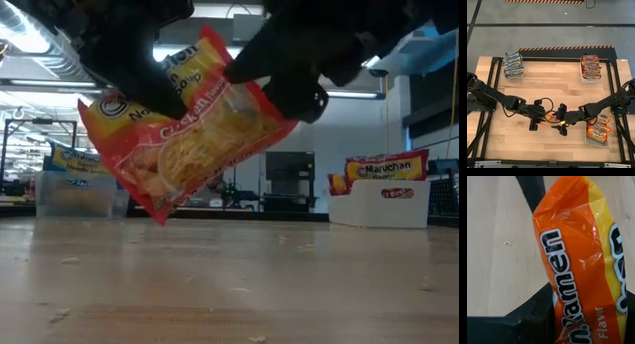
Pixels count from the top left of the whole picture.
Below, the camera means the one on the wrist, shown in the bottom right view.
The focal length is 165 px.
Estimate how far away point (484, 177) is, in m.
0.282
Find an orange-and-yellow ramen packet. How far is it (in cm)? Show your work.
Position in the image: (581, 258)
Edge pixels: (543, 263), (622, 248)
Size in the image = sqrt((622 - 543)^2 + (263 - 248)^2) = 80 px
Physical size: about 3.1 cm
Depth = focal length * physical size / size in the image = 165 * 3.1 / 80 = 6.4 cm
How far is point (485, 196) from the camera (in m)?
0.266
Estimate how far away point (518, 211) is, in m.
0.256
